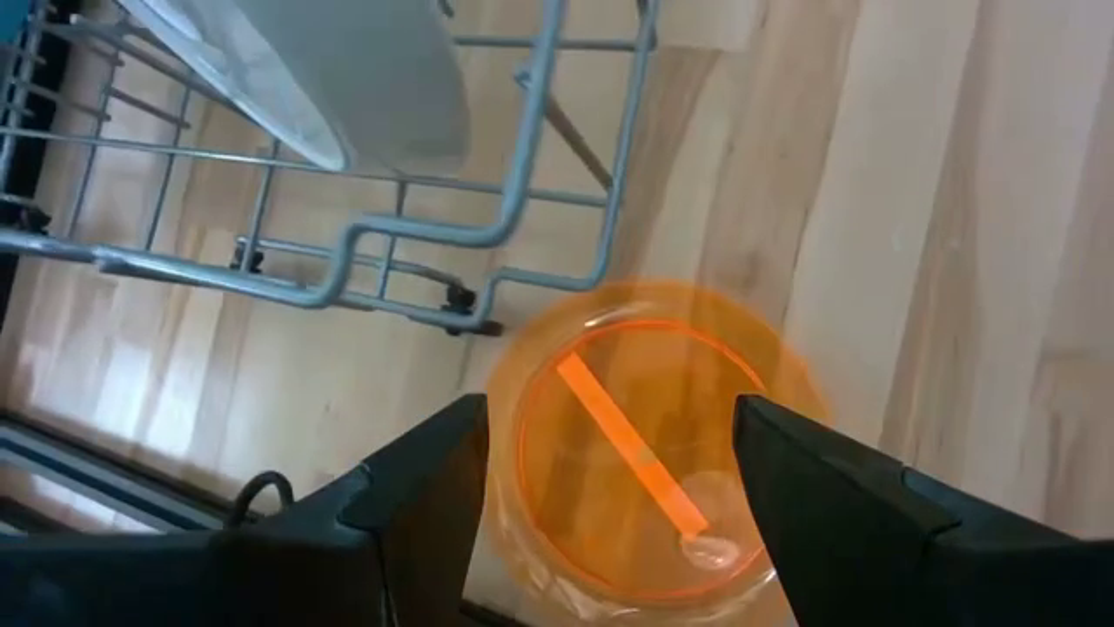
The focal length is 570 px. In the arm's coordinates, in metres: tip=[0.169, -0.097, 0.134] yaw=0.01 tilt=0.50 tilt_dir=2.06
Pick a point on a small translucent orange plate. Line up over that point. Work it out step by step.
Small translucent orange plate: pixel (648, 441)
Where the gripper would land: (668, 390)
Error right in the picture ≈ -0.010 m
Error up in the picture ≈ -0.023 m
Picture right, in the arm's axes = (cos(yaw), sin(yaw)) = (cos(0.01), sin(0.01)) = (1.000, 0.010)
Picture up, in the arm's axes = (-sin(yaw), cos(yaw)) = (-0.010, 1.000)
Move = error right · picture right + error up · picture up = -0.010 · (1.000, 0.010) + (-0.023) · (-0.010, 1.000) = (-0.010, -0.023) m
Target = tip + move = (0.169, -0.097) + (-0.010, -0.023) = (0.159, -0.120) m
Distance to move = √((-0.010)² + (-0.023)²) = 0.025 m
Lined up before moving (within 0.02 m)? 0.025 ≥ 0.02, so no
